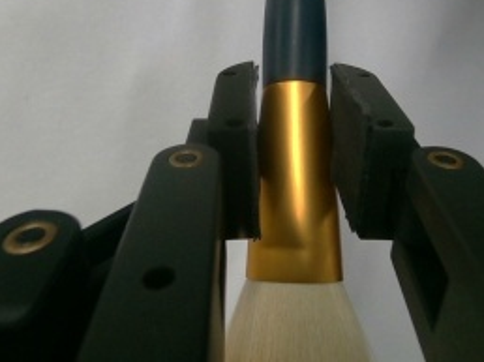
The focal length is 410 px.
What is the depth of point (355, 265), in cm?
16.3
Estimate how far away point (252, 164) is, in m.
0.079
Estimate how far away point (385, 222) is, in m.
0.084
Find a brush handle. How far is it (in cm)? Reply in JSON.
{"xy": [295, 44], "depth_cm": 9.4}
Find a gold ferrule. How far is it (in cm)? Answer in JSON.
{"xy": [295, 254], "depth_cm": 8.4}
